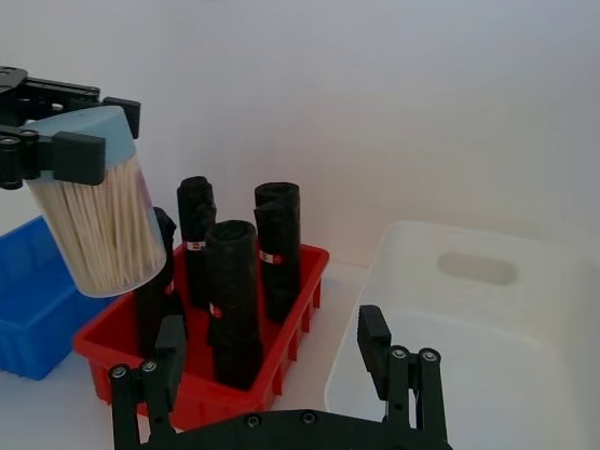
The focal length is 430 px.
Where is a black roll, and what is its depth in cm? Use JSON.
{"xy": [276, 212], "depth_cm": 42.1}
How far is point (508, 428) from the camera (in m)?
0.35
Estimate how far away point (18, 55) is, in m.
0.70
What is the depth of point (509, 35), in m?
0.43
